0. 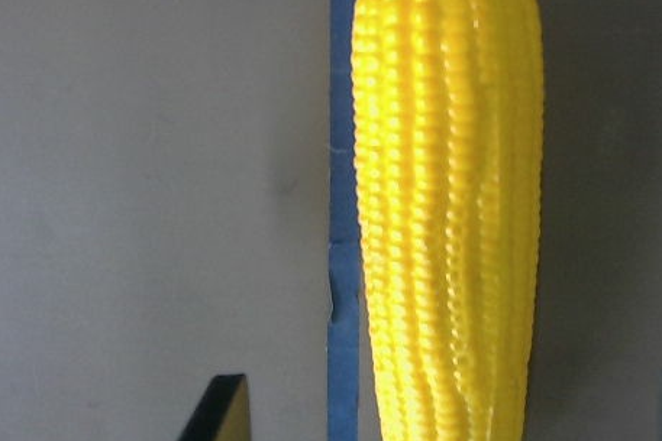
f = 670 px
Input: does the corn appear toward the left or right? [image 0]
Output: right
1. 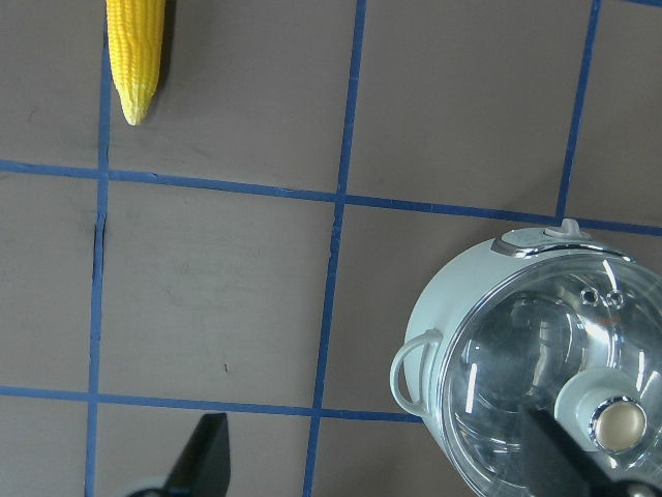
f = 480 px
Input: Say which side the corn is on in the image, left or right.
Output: left
